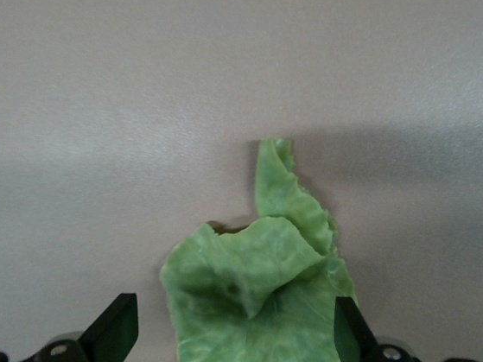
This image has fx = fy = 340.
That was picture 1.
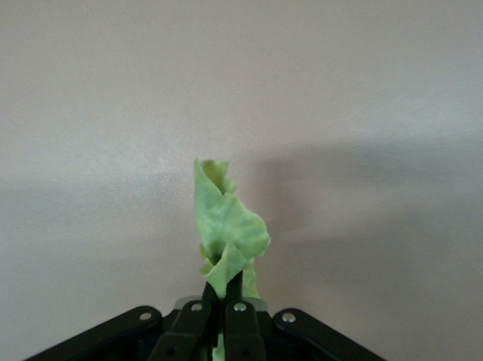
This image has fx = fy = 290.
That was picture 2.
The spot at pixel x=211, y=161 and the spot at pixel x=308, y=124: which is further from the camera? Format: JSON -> {"value": "spot at pixel x=308, y=124"}
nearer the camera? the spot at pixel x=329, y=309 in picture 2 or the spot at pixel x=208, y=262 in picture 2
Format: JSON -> {"value": "spot at pixel x=208, y=262 in picture 2"}
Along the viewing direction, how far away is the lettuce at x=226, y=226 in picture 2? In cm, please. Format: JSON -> {"value_cm": 14.2}
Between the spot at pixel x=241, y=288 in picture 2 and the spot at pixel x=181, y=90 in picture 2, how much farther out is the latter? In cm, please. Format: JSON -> {"value_cm": 7.4}
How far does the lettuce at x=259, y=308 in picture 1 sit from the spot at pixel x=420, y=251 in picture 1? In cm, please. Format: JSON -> {"value_cm": 9.3}
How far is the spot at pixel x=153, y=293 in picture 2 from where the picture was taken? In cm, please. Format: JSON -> {"value_cm": 22.4}
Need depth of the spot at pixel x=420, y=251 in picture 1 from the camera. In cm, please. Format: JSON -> {"value_cm": 17.8}
